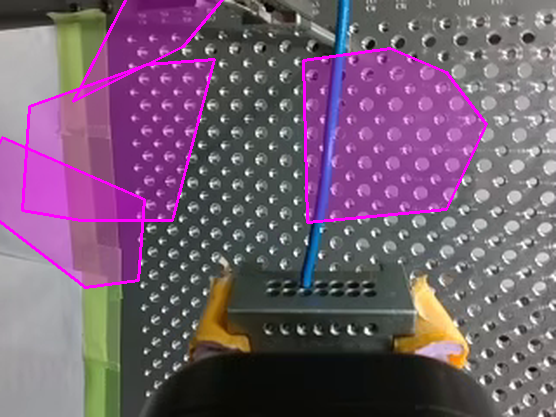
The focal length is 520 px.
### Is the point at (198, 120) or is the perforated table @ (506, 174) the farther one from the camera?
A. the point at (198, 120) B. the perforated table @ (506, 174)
A. the point at (198, 120)

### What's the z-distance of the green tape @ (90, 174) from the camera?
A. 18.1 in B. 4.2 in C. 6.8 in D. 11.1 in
A. 18.1 in

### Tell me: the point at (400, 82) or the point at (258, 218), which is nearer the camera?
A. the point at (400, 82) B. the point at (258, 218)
A. the point at (400, 82)

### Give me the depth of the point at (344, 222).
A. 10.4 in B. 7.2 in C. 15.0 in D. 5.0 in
C. 15.0 in

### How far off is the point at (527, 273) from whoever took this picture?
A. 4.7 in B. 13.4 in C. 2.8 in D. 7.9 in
B. 13.4 in

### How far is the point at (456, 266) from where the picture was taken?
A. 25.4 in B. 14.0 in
B. 14.0 in

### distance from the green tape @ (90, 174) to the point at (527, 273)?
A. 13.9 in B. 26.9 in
A. 13.9 in

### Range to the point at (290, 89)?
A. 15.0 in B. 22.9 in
A. 15.0 in

